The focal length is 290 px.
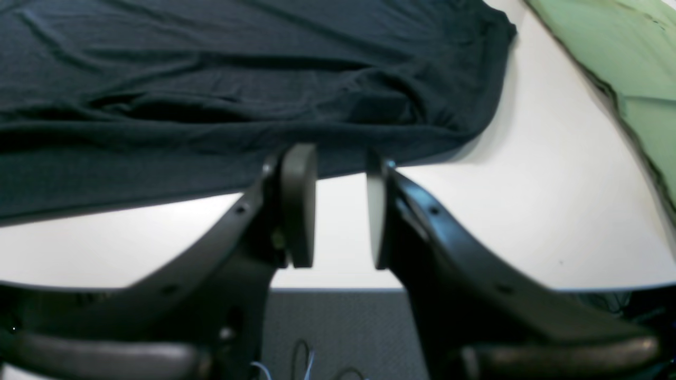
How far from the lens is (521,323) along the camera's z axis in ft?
0.153

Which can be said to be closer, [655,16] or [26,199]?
[26,199]

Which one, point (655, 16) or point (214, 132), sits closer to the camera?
point (214, 132)

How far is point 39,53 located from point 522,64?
1.612 ft

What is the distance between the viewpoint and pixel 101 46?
0.268 meters

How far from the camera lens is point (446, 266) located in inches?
2.50

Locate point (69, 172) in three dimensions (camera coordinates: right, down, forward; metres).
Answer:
(-0.183, -0.013, 0.195)

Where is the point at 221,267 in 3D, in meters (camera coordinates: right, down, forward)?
(-0.026, 0.017, 0.064)

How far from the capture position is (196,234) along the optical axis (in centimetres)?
18.3

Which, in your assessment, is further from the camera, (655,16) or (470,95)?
(655,16)

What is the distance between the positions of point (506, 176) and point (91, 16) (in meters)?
0.433

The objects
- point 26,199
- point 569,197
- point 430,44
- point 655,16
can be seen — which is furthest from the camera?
point 655,16

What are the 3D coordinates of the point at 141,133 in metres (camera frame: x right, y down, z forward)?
(-0.145, -0.042, 0.212)

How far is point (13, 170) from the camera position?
191 millimetres

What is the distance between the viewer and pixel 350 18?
342 millimetres

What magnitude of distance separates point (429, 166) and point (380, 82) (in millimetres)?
101

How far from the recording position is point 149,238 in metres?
0.178

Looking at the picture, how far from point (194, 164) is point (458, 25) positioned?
1.134 feet

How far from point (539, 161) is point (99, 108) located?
372 millimetres

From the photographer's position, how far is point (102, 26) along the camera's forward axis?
0.286 meters

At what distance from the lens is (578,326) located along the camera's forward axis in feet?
0.150

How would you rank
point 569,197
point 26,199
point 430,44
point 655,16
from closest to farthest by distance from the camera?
point 26,199 → point 569,197 → point 430,44 → point 655,16

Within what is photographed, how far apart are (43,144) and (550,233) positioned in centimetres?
37.7
